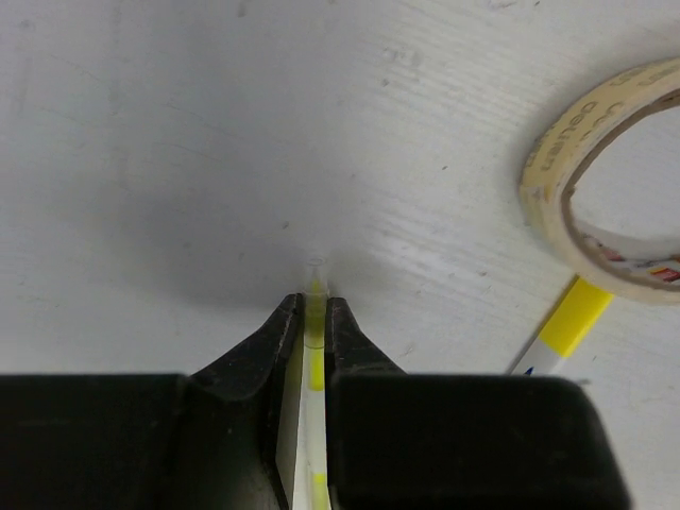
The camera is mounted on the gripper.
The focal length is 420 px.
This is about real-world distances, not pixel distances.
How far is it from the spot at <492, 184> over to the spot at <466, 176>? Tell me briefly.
Best guess: 9 millimetres.
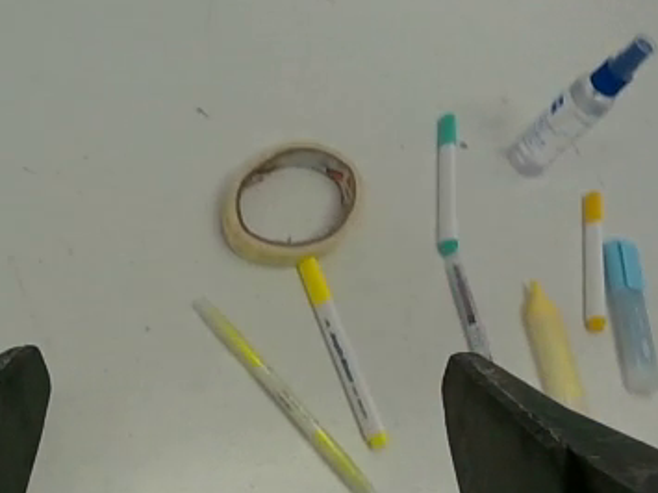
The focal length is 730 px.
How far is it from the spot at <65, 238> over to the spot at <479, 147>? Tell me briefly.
Best guess: 325 millimetres.
